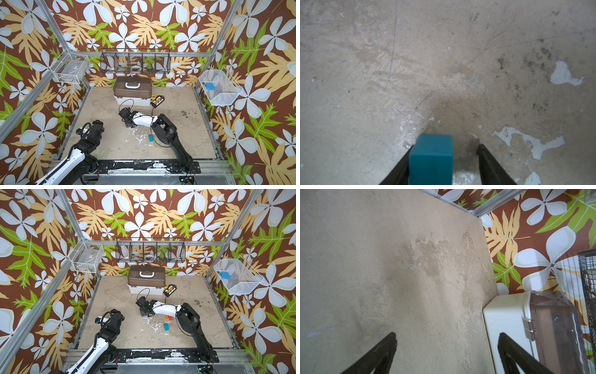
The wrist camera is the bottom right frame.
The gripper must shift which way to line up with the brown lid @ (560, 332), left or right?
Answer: It's right for the brown lid @ (560, 332).
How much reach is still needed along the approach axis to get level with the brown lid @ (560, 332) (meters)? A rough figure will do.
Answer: Looks like 0.10 meters.
